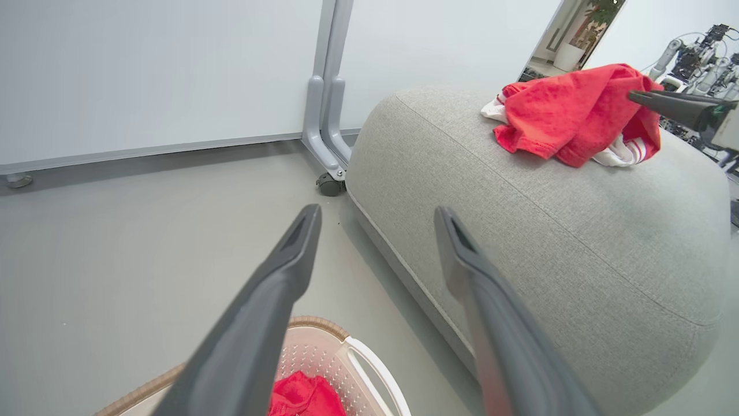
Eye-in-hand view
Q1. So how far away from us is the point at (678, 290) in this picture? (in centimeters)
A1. 26.0

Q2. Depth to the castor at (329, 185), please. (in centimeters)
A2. 71.9

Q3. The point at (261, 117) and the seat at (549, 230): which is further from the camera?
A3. point at (261, 117)

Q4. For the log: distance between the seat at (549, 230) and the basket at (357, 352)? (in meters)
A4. 0.256

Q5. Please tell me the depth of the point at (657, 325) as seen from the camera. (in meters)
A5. 0.254

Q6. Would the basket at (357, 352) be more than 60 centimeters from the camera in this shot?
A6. No

